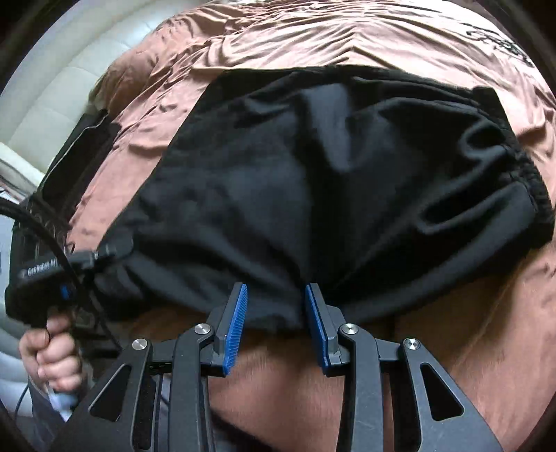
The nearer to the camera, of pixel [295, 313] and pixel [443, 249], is pixel [443, 249].
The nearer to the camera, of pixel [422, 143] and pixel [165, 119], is pixel [422, 143].
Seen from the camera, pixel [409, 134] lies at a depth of 12.3 centimeters.
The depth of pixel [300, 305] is 12.6 centimeters.
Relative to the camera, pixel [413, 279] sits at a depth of 10.5 centimeters.
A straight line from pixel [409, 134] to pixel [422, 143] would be 1.2 centimeters long.
